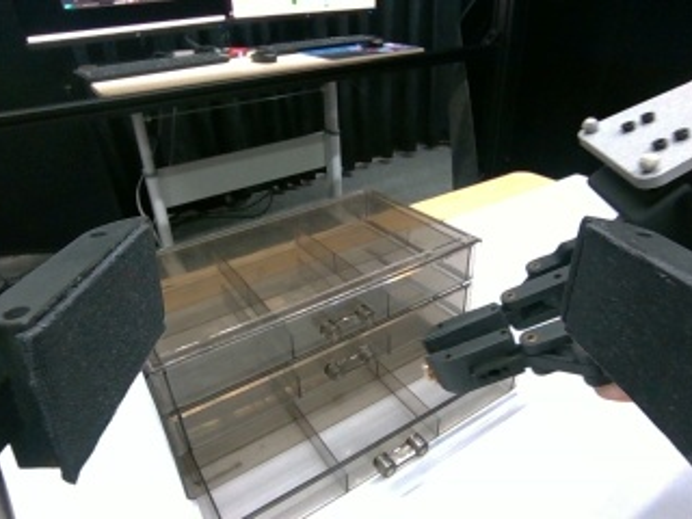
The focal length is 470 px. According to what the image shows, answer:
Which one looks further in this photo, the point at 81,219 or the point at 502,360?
the point at 81,219

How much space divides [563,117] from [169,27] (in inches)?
49.13

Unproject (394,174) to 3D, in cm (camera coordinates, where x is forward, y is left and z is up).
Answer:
(273.9, -28.0, 49.7)

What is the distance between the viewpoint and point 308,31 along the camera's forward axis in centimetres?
221.6

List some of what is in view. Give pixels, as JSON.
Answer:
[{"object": "single small clear bar handle", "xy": [403, 453]}]

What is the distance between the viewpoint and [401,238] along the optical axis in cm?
39.1

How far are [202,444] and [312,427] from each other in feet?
0.25

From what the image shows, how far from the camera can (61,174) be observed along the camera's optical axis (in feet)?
5.50

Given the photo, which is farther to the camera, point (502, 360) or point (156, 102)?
point (156, 102)

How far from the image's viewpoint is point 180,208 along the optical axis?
2.24 m

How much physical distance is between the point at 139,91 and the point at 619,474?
118.3 centimetres

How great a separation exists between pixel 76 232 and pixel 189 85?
1.00 m

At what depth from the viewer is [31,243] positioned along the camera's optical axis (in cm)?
181.9

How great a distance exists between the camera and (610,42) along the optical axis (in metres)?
1.14

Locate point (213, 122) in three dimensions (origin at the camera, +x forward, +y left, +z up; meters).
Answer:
(2.188, 0.630, 0.650)

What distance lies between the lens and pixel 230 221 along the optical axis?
86.39 inches

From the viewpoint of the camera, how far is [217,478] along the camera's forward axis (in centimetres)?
29.3

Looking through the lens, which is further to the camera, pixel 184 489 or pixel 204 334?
pixel 204 334
